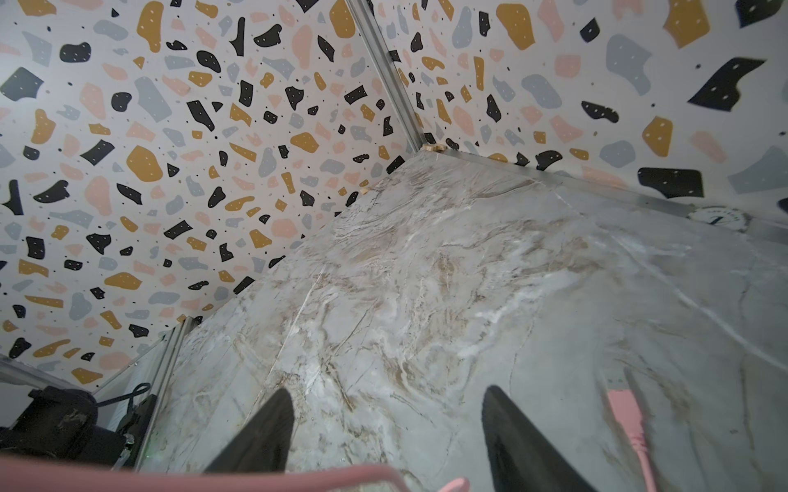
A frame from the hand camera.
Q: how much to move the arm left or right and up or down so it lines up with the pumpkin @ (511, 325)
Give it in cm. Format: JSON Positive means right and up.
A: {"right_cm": null, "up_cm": null}
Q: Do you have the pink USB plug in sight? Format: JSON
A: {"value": true}
